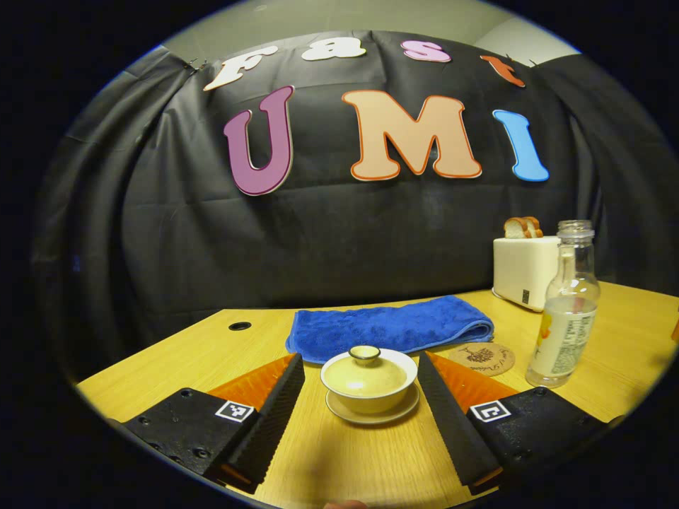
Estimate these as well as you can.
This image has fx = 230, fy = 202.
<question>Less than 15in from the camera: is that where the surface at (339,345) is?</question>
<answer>yes</answer>
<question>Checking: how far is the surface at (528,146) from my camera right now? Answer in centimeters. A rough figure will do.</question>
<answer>44cm</answer>
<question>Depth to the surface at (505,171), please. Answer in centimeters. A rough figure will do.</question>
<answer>47cm</answer>
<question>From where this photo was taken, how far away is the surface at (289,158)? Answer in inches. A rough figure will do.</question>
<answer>18in</answer>
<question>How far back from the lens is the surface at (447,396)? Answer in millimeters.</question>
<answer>77mm</answer>
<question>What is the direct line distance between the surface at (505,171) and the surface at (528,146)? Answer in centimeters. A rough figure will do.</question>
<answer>18cm</answer>
